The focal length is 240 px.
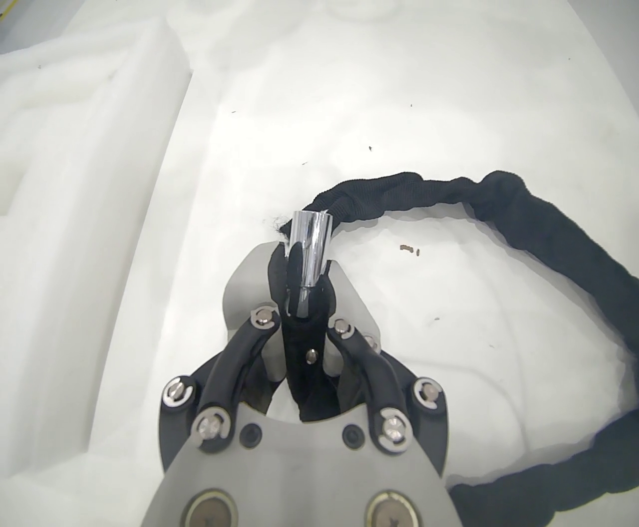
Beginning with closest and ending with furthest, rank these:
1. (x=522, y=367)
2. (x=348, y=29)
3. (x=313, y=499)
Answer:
1. (x=313, y=499)
2. (x=522, y=367)
3. (x=348, y=29)

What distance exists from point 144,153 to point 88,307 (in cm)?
10.9

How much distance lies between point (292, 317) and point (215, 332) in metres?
0.057

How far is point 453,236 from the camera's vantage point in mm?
143

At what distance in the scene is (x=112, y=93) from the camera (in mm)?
145

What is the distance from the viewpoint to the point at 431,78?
180mm

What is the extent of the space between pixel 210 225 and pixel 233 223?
16mm

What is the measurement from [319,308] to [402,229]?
3.07 inches

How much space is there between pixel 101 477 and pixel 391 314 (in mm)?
190

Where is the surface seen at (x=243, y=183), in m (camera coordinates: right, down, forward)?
(-0.044, -0.059, 0.167)

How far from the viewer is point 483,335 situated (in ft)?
0.414

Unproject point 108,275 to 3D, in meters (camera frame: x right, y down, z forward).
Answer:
(-0.122, 0.005, 0.143)

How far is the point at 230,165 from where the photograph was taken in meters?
0.173

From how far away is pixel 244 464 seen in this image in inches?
2.08

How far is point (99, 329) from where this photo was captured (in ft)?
0.449

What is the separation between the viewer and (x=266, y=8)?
22.4cm

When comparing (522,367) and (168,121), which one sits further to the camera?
(168,121)

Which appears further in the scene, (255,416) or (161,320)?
(161,320)

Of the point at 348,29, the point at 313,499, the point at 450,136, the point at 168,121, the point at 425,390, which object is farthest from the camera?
the point at 348,29

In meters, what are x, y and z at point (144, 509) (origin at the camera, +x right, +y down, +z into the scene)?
(-0.087, 0.131, 0.115)

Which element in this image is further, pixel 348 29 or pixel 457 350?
pixel 348 29

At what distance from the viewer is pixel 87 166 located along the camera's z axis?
13.0 centimetres

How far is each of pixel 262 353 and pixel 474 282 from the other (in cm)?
12.5
